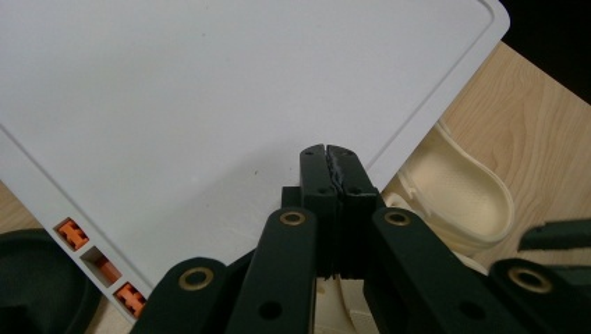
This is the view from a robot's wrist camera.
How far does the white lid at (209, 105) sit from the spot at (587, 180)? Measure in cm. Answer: 46.7 cm
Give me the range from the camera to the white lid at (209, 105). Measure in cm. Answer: 11.8 cm
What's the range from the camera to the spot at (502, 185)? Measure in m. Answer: 0.340 m
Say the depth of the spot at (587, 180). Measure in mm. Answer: 369 mm
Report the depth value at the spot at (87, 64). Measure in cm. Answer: 11.4 cm
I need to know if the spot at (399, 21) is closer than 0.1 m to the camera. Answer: no
